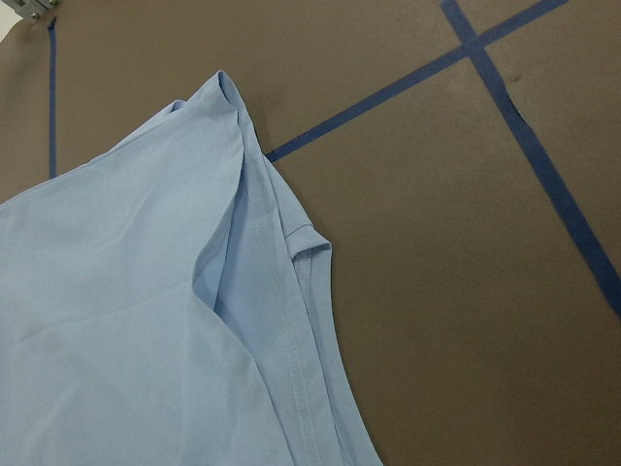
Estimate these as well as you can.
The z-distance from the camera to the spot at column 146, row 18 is 18.5 inches.
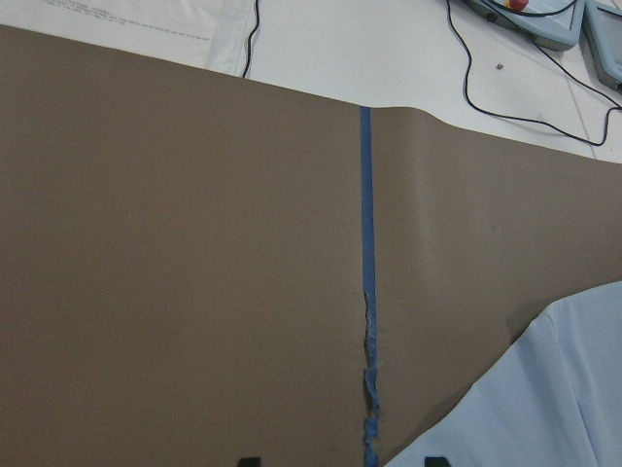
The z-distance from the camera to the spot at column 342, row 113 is 16.8 inches.
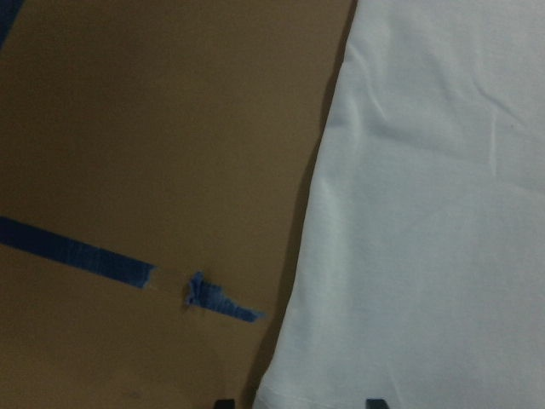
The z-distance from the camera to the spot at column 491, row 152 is 7.5 inches.
